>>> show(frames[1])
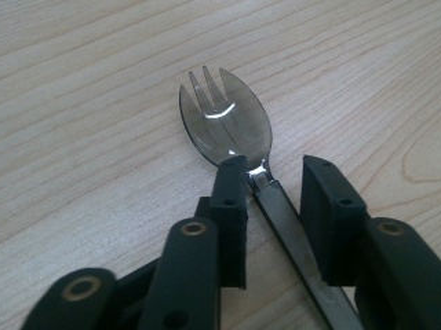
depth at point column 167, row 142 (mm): 125
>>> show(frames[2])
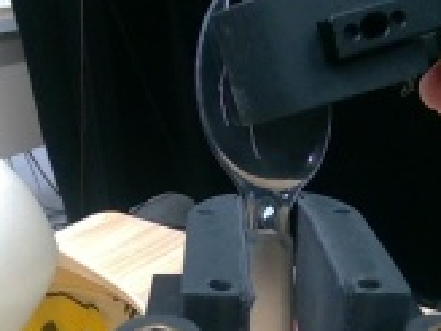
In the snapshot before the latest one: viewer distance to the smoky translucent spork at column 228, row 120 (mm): 103
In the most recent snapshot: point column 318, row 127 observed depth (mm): 105
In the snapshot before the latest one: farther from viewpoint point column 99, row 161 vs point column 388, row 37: point column 388, row 37
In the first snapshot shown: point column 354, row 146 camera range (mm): 126
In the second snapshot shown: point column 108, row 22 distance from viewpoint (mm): 1397
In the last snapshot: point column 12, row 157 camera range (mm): 1793
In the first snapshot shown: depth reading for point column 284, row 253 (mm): 109
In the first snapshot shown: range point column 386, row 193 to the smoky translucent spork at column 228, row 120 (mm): 74
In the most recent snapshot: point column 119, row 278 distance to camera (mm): 525
